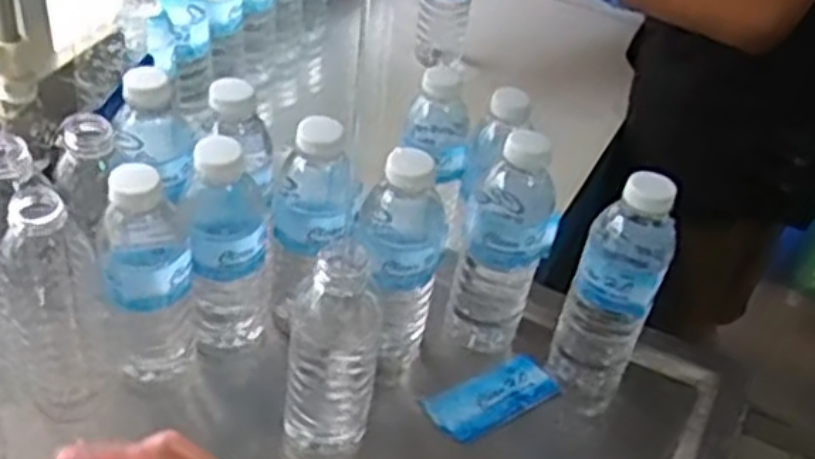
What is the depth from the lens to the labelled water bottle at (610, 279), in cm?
65.4
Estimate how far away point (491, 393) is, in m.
0.69
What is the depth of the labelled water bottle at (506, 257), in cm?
68.2
